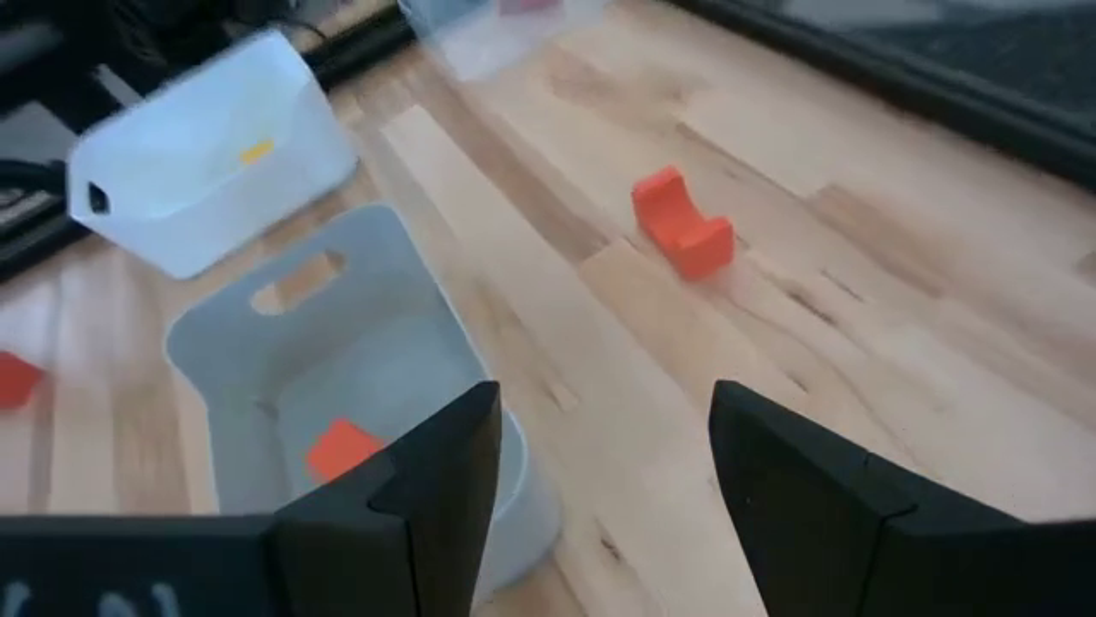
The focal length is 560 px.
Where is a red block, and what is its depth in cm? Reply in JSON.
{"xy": [21, 376], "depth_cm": 40.5}
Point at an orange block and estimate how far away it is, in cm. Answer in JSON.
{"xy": [694, 239], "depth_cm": 29.4}
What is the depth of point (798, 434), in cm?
8.0
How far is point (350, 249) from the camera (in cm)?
30.7
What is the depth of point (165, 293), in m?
0.437
